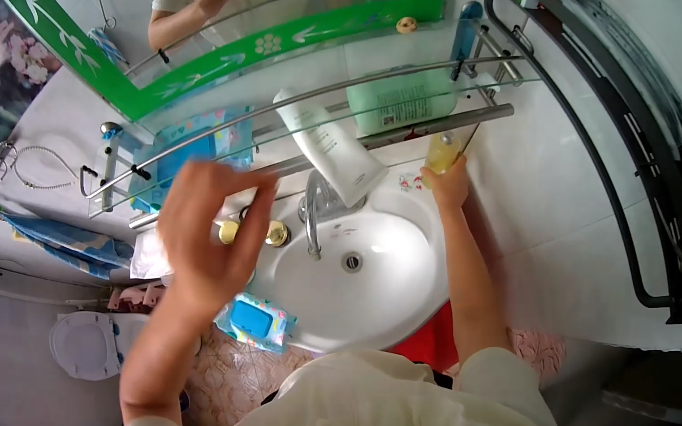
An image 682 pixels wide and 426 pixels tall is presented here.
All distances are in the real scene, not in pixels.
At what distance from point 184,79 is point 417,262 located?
59.4cm

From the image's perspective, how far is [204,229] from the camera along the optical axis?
13.8cm

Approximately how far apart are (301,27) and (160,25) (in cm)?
39.0

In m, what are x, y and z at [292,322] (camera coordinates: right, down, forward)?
(-0.110, 0.252, 0.592)

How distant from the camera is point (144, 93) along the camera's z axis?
0.249 meters

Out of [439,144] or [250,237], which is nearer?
[250,237]

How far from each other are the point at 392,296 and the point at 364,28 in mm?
564

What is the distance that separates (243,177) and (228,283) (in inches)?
2.85

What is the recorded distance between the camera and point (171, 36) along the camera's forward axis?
0.359 m

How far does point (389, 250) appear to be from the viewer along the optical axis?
67.2 centimetres

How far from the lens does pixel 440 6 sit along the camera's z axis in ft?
0.795

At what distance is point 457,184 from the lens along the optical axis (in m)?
0.504

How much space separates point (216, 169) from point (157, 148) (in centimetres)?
26.2

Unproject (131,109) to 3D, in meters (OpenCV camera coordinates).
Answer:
(-0.273, -0.135, 0.264)

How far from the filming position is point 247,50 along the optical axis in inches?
9.99

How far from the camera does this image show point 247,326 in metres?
0.580

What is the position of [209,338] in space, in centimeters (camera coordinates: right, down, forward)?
(-76.9, 74.4, 136.9)

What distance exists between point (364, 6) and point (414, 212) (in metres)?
0.491

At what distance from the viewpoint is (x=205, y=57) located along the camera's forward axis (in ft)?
0.785
